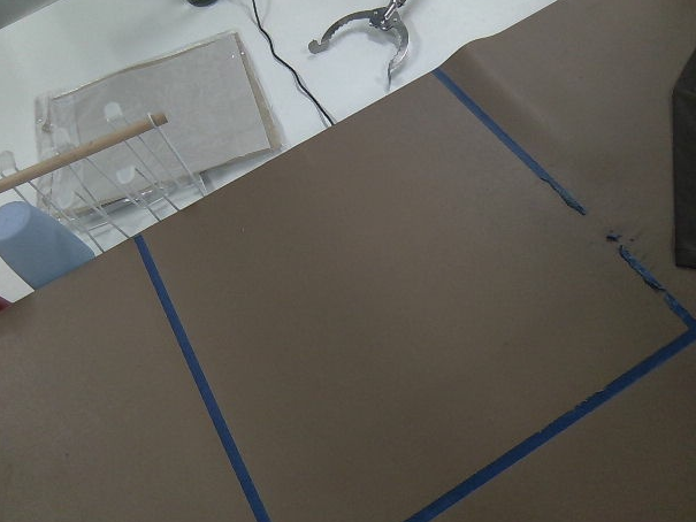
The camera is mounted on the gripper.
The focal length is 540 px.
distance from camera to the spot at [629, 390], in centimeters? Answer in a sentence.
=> From where the picture was taken, the spot at [629, 390] is about 45 cm away.
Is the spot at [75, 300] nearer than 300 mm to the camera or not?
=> No
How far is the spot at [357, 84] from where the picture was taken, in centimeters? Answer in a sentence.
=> From the viewpoint of this photo, the spot at [357, 84] is 80 cm away.
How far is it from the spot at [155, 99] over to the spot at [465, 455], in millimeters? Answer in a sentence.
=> Between the spot at [155, 99] and the spot at [465, 455], the distance is 695 mm.
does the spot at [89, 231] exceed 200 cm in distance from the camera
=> No
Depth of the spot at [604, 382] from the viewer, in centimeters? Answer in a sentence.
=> The distance from the camera to the spot at [604, 382] is 45 cm.
